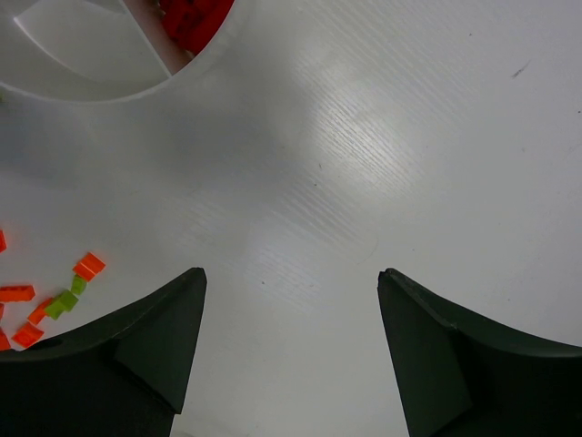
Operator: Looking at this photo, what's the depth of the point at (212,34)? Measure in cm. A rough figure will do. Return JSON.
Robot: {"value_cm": 17}
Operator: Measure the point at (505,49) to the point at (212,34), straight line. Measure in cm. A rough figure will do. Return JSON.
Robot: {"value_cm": 20}
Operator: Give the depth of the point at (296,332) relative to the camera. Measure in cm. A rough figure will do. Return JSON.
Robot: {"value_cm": 32}
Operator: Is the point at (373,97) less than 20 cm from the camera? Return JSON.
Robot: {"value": false}
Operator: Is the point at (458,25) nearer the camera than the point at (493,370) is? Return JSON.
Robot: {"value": false}
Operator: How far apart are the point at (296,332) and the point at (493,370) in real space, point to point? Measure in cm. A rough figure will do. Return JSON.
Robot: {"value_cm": 27}
